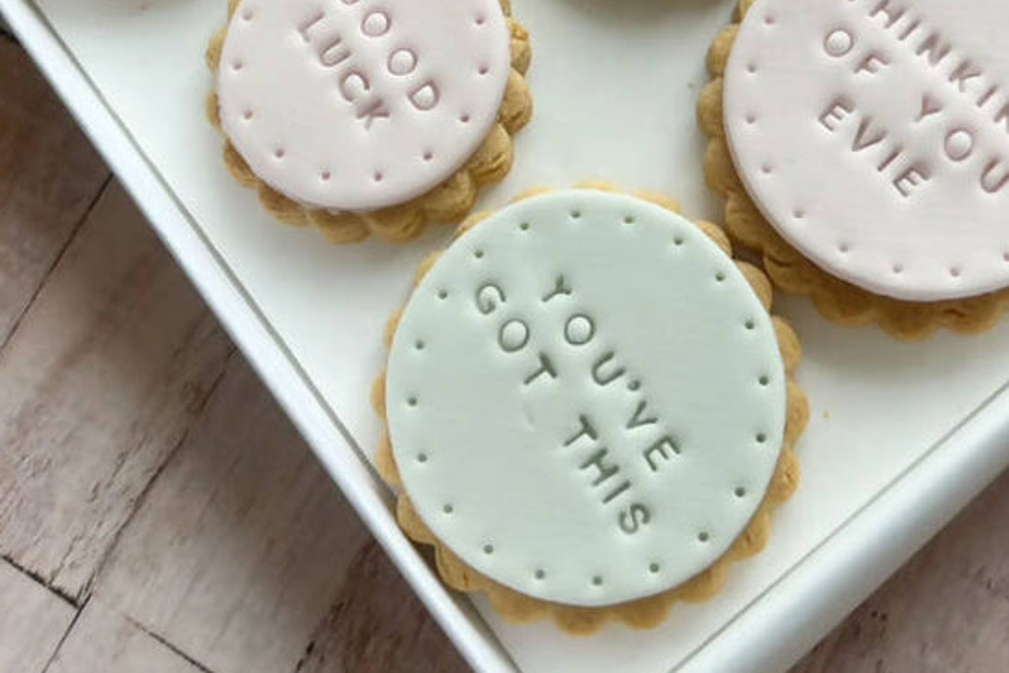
- Quick one: depth of the biscuit near [588, 409]?
A. 78.1 cm
B. 39.6 cm
- B.
- How far into the scene is the pale pink iced biscuit near [917, 119], counting from the camera?
A. 40.3 cm
B. 88.6 cm
- A.
- please estimate depth for point [732, 403]
A. 163.1 cm
B. 19.4 cm
C. 39.4 cm
D. 80.2 cm
- C.
- Looking at this photo, what's the depth of point [270, 183]?
A. 23.3 cm
B. 41.0 cm
- B.
- From the camera, how far is point [559, 394]?
A. 39.7 cm
B. 122.4 cm
C. 57.8 cm
D. 84.1 cm
- A.
- Find the depth of point [8, 141].
A. 44.5 cm
B. 27.0 cm
- A.
- how far away is the biscuit near [588, 409] from the pale pink iced biscuit near [917, 119]
A. 18.1 cm
B. 11.2 cm
C. 7.0 cm
- C.
